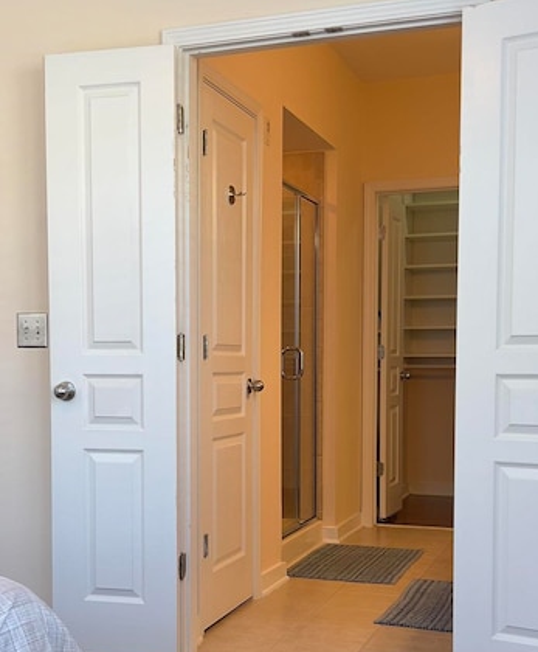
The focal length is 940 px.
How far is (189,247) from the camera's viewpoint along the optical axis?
10.9 ft

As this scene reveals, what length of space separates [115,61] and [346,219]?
9.25 feet

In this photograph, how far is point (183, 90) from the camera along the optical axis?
3324mm

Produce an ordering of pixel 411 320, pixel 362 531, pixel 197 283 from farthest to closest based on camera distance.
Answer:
pixel 411 320, pixel 362 531, pixel 197 283

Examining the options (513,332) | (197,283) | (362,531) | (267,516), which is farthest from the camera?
(362,531)

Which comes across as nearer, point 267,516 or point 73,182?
point 73,182

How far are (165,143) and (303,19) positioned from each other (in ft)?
2.02

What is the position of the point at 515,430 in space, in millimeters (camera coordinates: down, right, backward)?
(316, 739, -2874)

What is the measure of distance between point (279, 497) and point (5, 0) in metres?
2.60

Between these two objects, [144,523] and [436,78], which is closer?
[144,523]

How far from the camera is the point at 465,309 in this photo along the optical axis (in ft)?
9.63

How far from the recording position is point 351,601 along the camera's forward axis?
4.17 meters

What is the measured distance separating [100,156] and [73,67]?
327 millimetres

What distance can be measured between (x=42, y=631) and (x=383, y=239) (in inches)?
195

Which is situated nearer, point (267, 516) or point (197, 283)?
point (197, 283)

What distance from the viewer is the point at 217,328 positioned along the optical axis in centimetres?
386

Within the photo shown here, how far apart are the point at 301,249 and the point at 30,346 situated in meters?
2.31

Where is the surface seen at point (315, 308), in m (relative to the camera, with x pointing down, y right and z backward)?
(-0.10, 0.27, -5.60)

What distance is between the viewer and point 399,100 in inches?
246

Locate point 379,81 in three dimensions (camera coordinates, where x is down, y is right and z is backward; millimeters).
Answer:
(-1603, 718, -6287)

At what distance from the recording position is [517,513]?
113 inches

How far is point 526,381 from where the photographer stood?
2860mm

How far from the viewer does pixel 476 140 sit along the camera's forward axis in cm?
292
